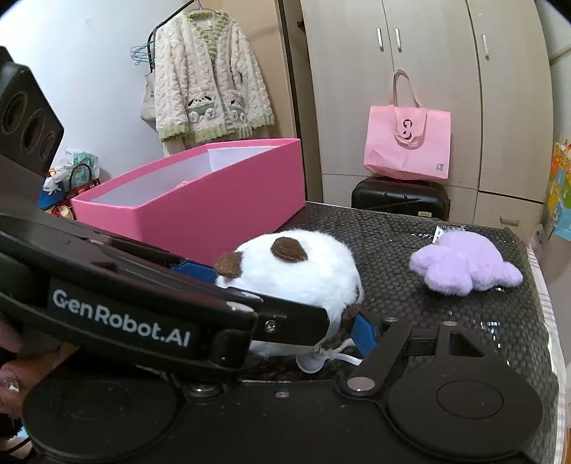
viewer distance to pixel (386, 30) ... 27.6 inches.
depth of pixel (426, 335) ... 3.3 inches.
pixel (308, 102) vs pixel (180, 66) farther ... Pixel (308, 102).
